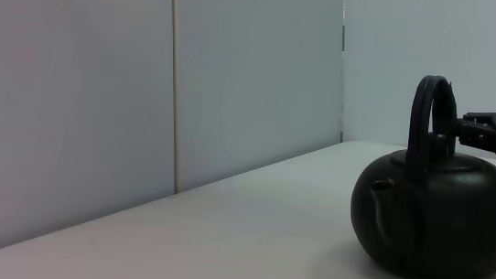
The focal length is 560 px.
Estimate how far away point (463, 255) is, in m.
0.399
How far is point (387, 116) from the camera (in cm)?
95.9
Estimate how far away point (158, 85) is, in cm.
63.8
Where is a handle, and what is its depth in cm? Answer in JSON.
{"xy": [435, 95], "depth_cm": 46.6}
